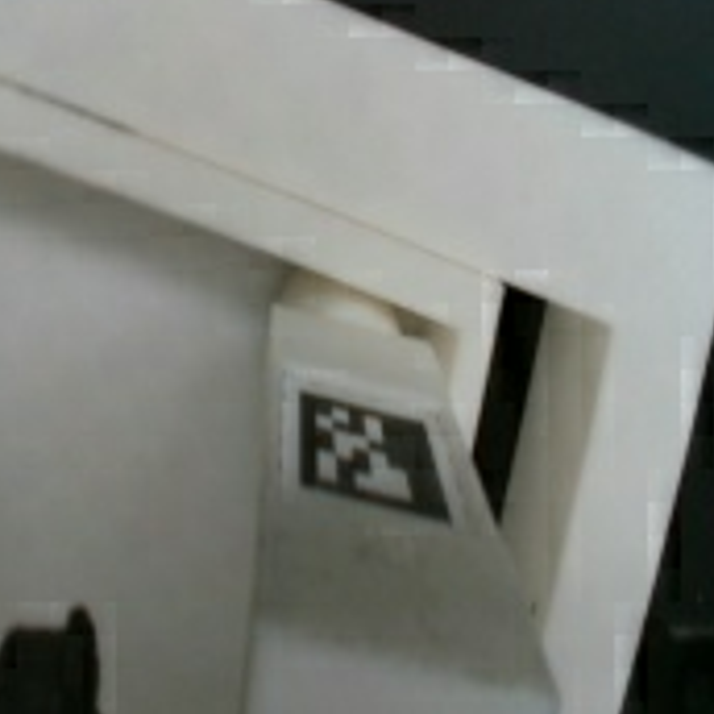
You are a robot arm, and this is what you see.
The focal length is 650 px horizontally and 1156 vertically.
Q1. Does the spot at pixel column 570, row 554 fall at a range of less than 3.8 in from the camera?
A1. No.

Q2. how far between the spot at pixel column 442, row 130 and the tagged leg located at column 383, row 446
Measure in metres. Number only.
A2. 0.041

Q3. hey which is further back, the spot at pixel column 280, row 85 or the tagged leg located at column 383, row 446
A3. spot at pixel column 280, row 85

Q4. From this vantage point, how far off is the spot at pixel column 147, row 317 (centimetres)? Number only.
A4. 15.1

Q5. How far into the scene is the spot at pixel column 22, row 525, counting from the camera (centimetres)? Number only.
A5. 15.7

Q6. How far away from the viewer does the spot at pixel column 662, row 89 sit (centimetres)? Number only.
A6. 15.4

